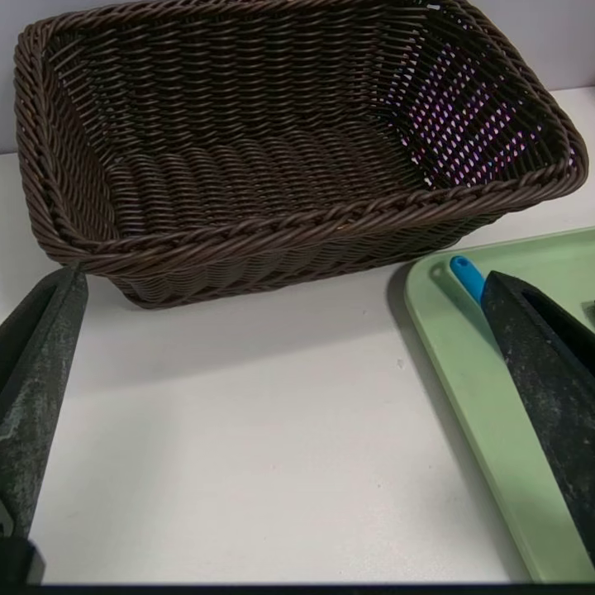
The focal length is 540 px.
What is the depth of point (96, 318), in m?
0.34
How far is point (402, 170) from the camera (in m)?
0.40
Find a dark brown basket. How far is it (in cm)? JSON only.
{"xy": [273, 143], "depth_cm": 41.1}
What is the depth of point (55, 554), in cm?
26.0
